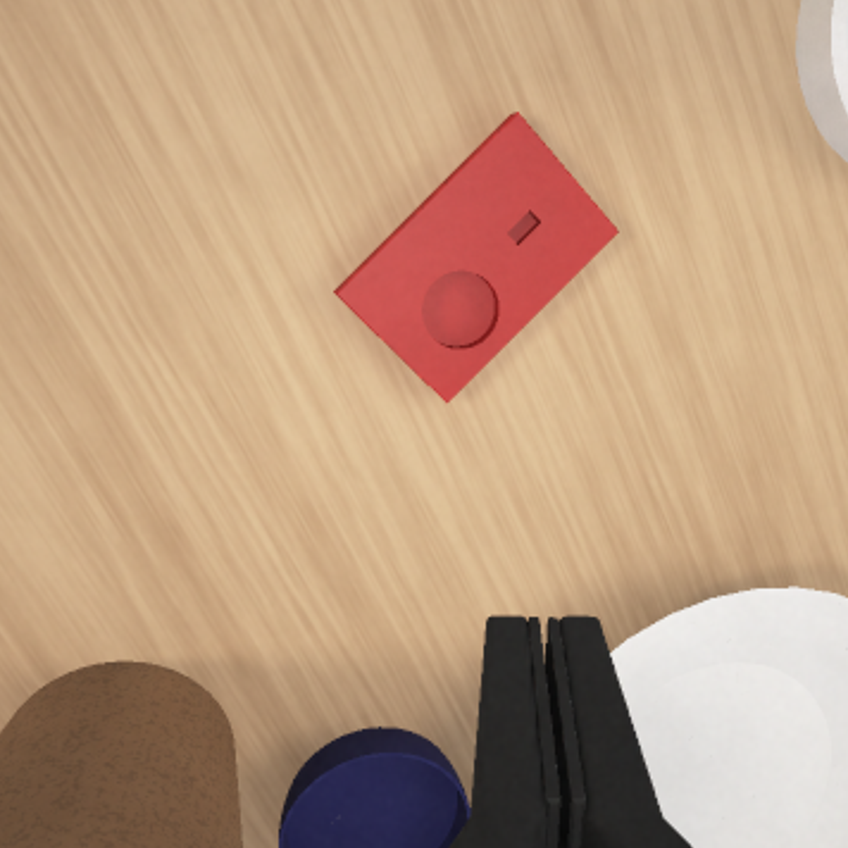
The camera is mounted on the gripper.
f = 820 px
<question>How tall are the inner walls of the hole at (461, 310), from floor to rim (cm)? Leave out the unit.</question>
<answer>0.6</answer>
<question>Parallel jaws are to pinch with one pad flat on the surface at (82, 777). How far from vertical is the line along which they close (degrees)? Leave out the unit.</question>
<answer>85</answer>
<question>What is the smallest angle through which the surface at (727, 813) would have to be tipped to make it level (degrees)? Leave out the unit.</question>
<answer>0</answer>
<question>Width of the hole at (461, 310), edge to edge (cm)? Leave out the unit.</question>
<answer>2.3</answer>
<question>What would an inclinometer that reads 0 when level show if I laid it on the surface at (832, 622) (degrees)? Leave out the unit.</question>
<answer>30</answer>
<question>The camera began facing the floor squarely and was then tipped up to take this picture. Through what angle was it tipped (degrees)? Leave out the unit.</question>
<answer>18</answer>
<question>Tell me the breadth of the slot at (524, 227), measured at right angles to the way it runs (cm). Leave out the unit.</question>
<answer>0.5</answer>
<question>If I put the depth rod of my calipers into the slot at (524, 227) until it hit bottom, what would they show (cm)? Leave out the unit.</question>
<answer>0.4</answer>
